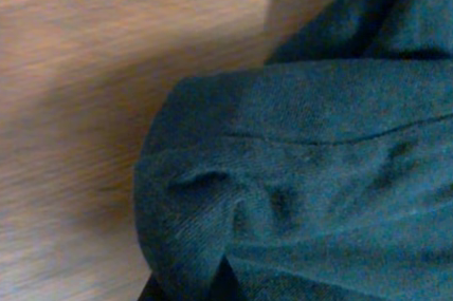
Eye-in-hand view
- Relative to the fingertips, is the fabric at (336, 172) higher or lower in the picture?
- In the picture, the fabric at (336, 172) appears higher than the fingertips.
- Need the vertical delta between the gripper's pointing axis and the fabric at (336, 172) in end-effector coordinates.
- Go 1.1 centimeters up.
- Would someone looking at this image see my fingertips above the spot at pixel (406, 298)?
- Yes.
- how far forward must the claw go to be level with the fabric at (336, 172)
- Approximately 2.5 centimeters.
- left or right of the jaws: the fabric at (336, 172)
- The fabric at (336, 172)? right.
